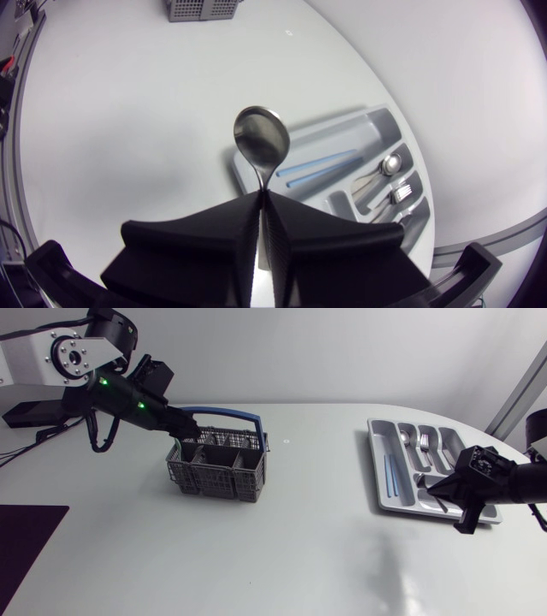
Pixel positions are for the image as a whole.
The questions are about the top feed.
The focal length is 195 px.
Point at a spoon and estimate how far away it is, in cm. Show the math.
Position in the image: (260, 140)
Endpoints: (245, 108), (278, 166)
Size in pixels = sqrt((278 - 245)**2 + (166 - 108)**2) = 67 px
True size ~ 3.4 cm
Distance from the camera = focal length * true size / size in pixels = 195 * 3.4 / 67 = 9.9 cm
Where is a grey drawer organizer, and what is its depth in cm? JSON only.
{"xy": [381, 128], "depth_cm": 38.2}
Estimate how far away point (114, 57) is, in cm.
22.7
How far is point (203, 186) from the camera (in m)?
0.218
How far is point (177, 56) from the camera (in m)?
0.274
